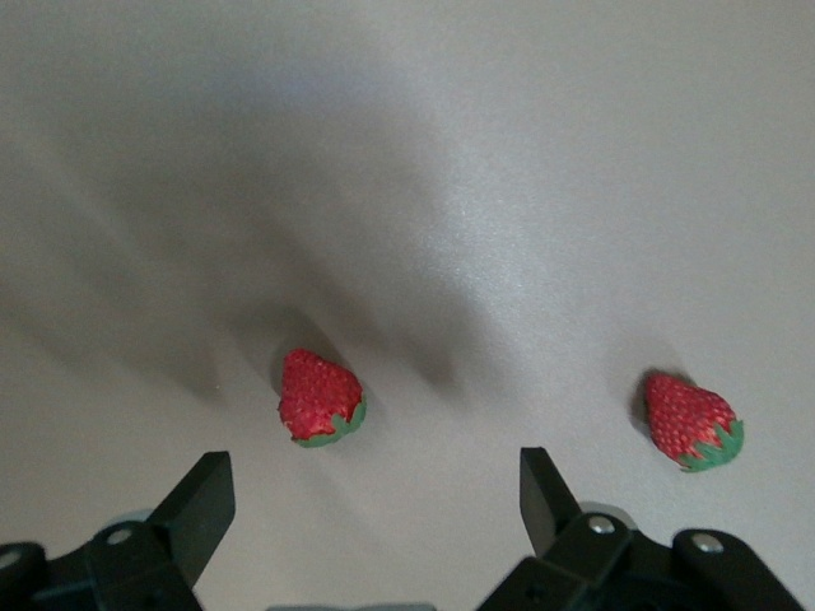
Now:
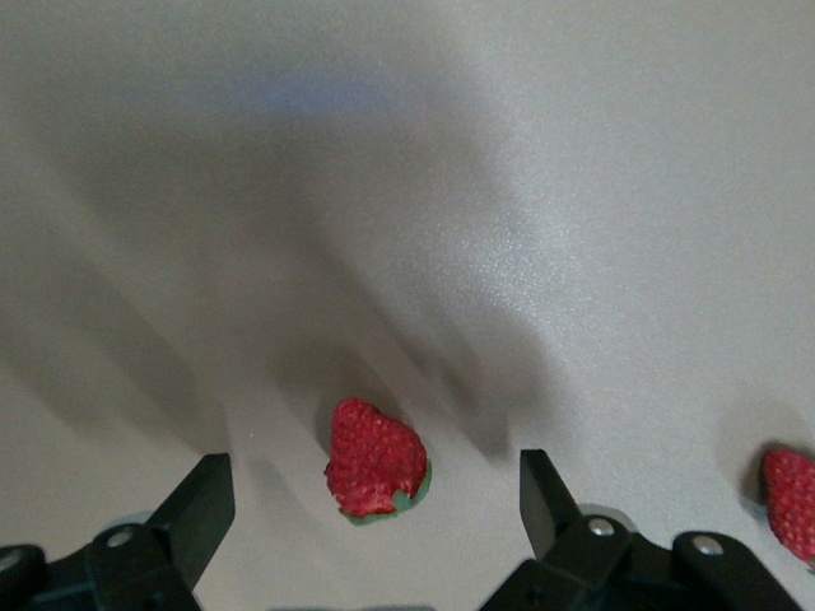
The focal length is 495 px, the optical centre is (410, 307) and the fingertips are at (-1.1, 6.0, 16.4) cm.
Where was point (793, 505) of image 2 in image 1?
[663, 415]
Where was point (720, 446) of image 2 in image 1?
[609, 375]
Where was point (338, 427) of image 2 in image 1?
[287, 369]
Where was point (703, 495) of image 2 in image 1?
[601, 419]
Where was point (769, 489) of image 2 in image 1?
[649, 407]
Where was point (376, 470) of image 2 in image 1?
[317, 398]
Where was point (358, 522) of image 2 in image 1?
[304, 443]
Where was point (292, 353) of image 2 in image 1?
[248, 312]
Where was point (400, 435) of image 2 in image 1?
[337, 372]
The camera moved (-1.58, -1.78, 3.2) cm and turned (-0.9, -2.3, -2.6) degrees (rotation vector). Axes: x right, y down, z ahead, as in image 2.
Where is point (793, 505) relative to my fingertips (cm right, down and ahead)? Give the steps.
Match in image 1: (663, 415)
Lens distortion: small
Without the rotation = (663, 415) rotated by (0.9, 2.3, 2.6) degrees = (683, 421)
Disparity in x = 683 - 793 = -110 px
Pixels from centre = 683 - 410 = 273 px
Depth = (focal length * move right - pixels from centre * move ahead) / disparity = (495 * (-1.58) - 273 * 3.2) / (-110) = (-782.1 - 873.6) / (-110) = -1655.7 / (-110) = 15.1 cm
Right of the camera = (x - centre x) * depth / focal length = (793 - 410) * 15.1 / 495 = 11.7 cm
Down from the camera = (y - centre y) * depth / focal length = (505 - 307) * 15.1 / 495 = 6.0 cm
From the fingertips = (right, down, depth) - fingertips = (11.7, 6.0, 15.1) - (-1.1, 6.0, 16.4) = (12.8, 0.0, -1.3) cm
Is that point where the fingertips would close? no
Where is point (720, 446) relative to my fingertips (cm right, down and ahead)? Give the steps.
Match in image 1: (609, 375)
Lens distortion: small
Without the rotation = (609, 375) rotated by (0.9, 2.3, 2.6) degrees = (629, 378)
Disparity in x = 629 - 720 = -91 px
Pixels from centre = 629 - 410 = 219 px
Depth = (focal length * move right - pixels from centre * move ahead) / disparity = (495 * (-1.58) - 219 * 3.2) / (-91) = (-782.1 - 700.8) / (-91) = -1482.9 / (-91) = 16.3 cm
Right of the camera = (x - centre x) * depth / focal length = (720 - 410) * 16.3 / 495 = 10.2 cm
Down from the camera = (y - centre y) * depth / focal length = (446 - 307) * 16.3 / 495 = 4.6 cm
From the fingertips = (right, down, depth) - fingertips = (10.2, 4.6, 16.3) - (-1.1, 6.0, 16.4) = (11.3, -1.4, -0.1) cm
Is that point where the fingertips would close? no
